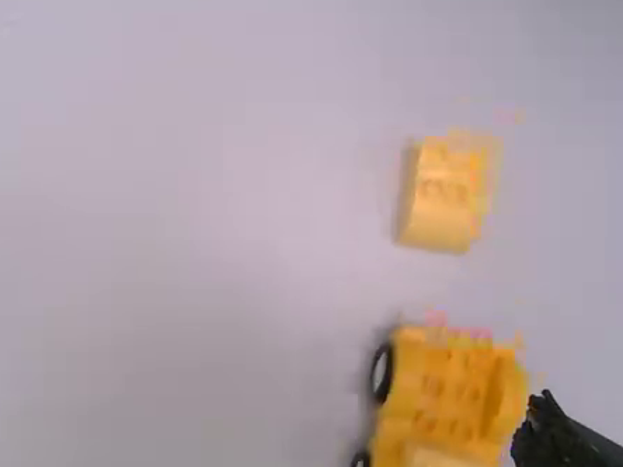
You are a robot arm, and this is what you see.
1. How far do I shift left or right to line up with the pale-yellow studded plastic block @ (449, 173)?
Right 9.3 centimetres
2. How much farther forward along the tool axis is the pale-yellow studded plastic block @ (449, 173) than the fingertips?
Roughly 15.8 centimetres
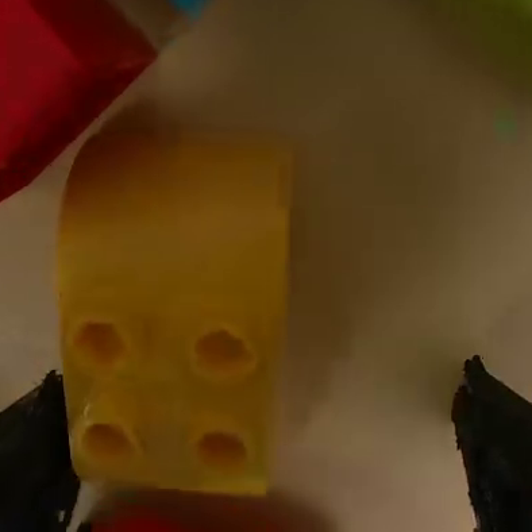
3. How far do I shift left or right to line up with the curved orange-yellow plastic block @ (173, 238)?
Left 1.2 centimetres
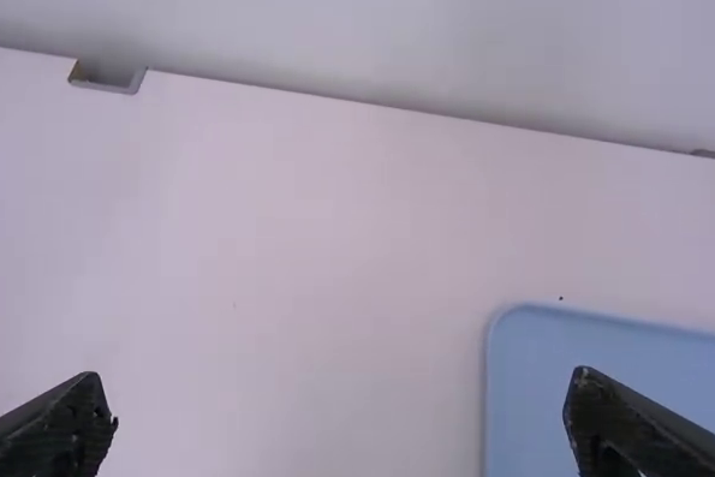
4. How far do I shift left or right to line up with the blue tray @ (537, 344)?
Right 14.8 centimetres
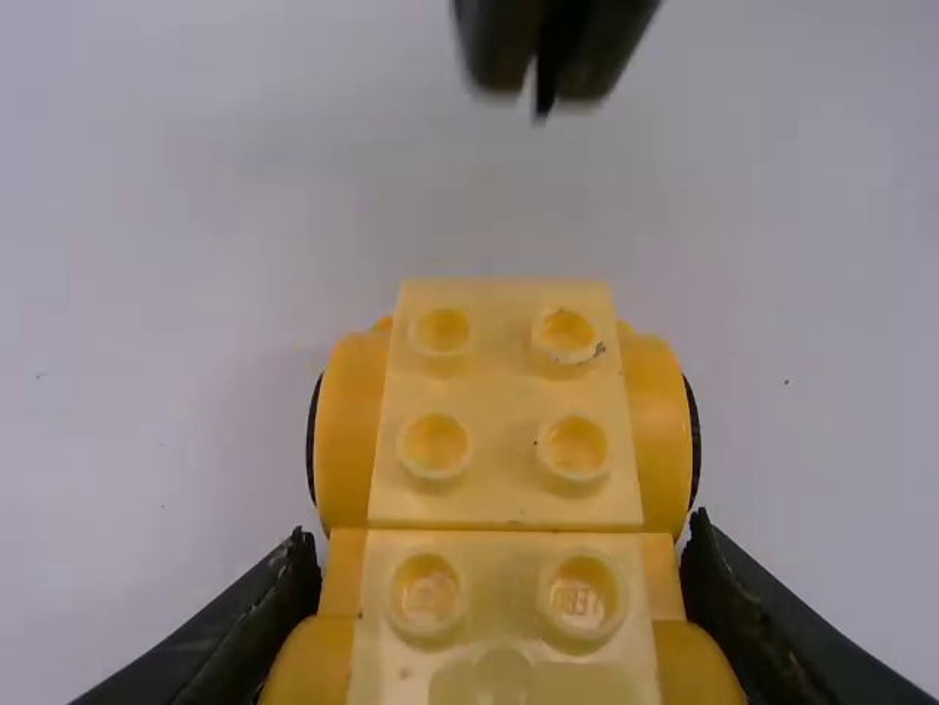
5. How far do I shift left or right to line up with the pale-yellow studded plastic block @ (503, 426)?
Right 0.2 centimetres
